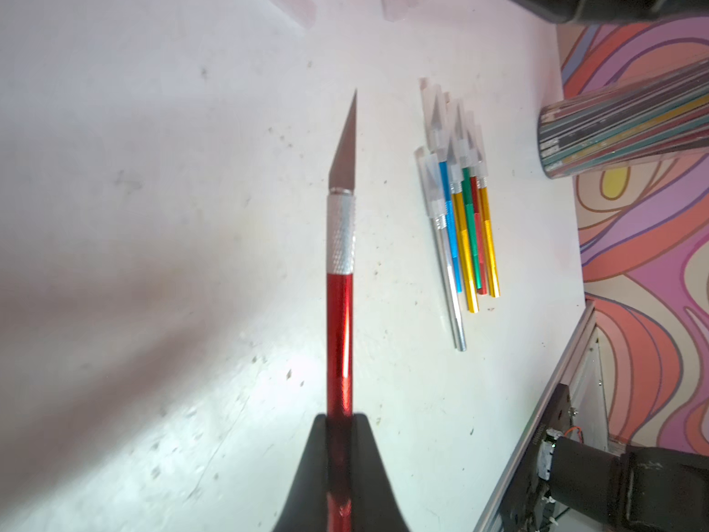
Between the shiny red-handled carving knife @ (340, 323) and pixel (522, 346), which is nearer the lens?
the shiny red-handled carving knife @ (340, 323)
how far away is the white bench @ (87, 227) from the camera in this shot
0.093 m
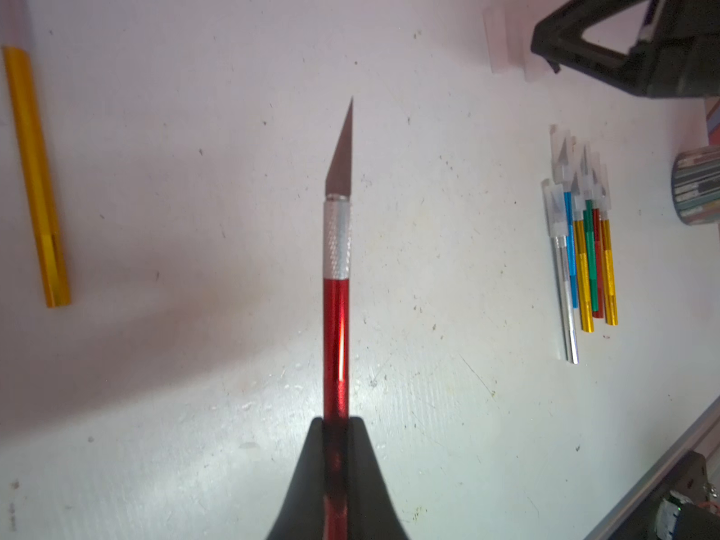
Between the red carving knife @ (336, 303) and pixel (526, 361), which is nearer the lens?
the red carving knife @ (336, 303)
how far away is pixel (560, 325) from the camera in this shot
0.275 m
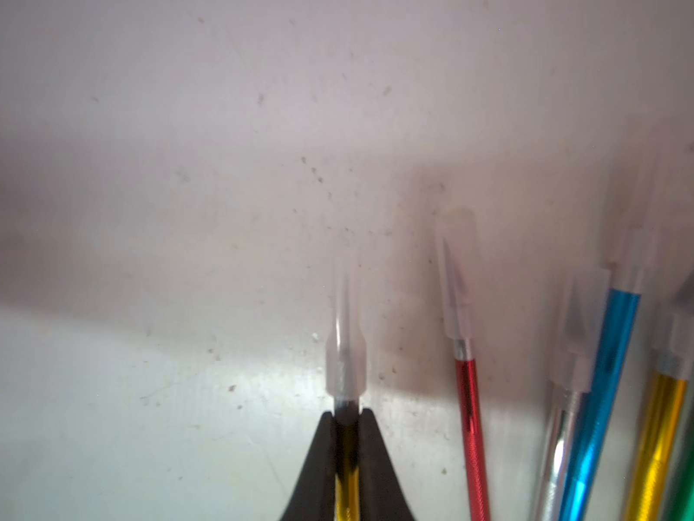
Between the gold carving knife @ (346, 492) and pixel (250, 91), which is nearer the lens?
the gold carving knife @ (346, 492)
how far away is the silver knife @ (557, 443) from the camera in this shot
0.113 m
